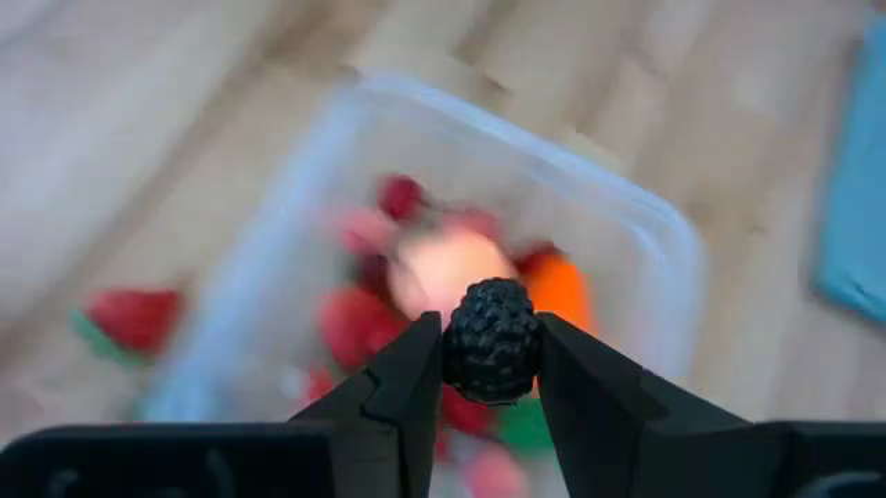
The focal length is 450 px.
Q1. Is the target, the loose strawberry @ x=133, y=317, left or right of where the fingers are?
A1. left

Q2. Distance of the small black blackberry @ x=490, y=339 from the gripper fingertips, in m?
A2. 0.012

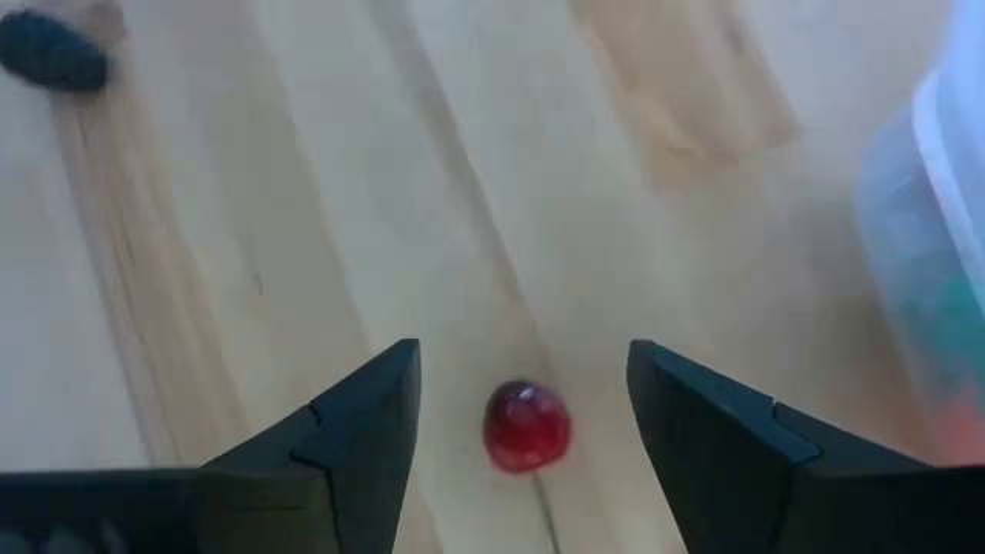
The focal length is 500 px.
Q3. Distance of the cherry from the gripper fingertips, in m?
A3. 0.020

